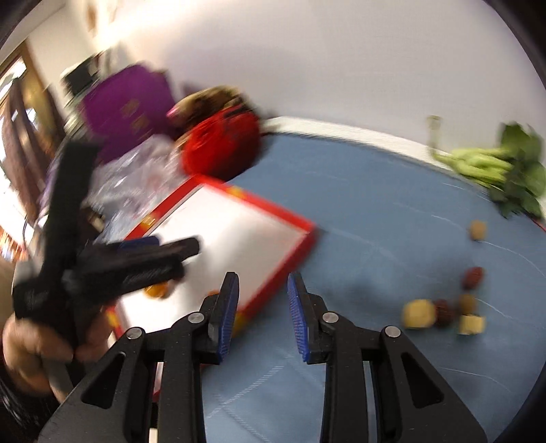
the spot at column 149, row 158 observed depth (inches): 15.9
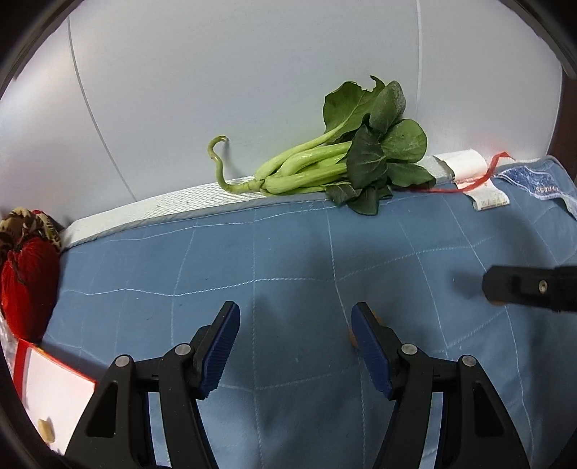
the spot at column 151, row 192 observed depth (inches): 10.2
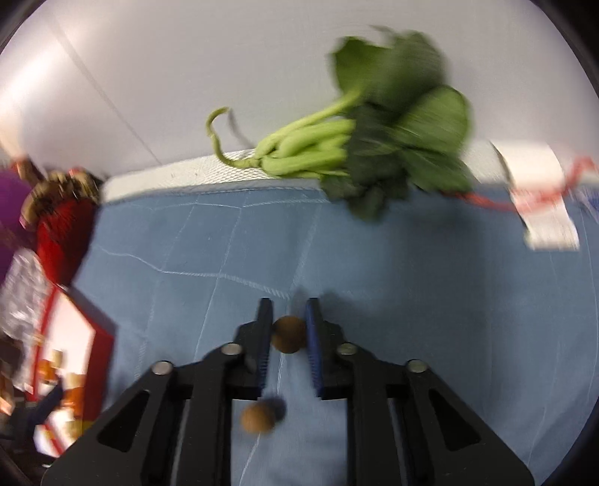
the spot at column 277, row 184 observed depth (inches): 8.0
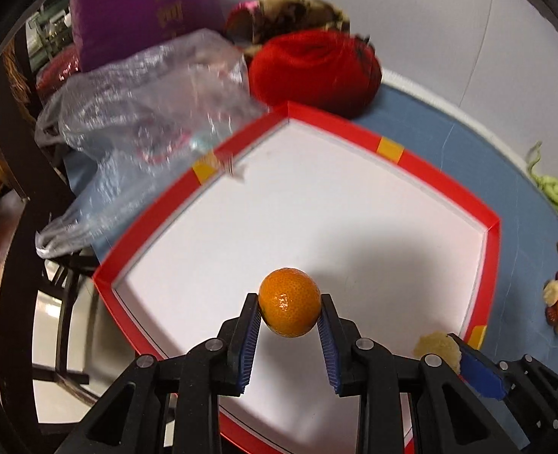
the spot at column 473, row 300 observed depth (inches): 5.5
